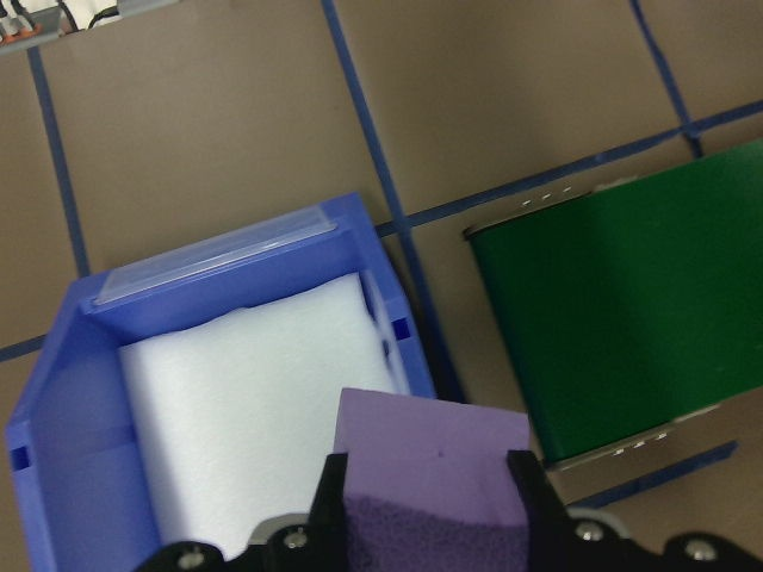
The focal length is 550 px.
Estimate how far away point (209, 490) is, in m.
0.357
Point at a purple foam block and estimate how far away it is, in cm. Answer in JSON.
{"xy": [472, 518], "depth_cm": 12.9}
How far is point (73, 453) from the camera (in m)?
0.292
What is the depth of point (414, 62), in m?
0.443
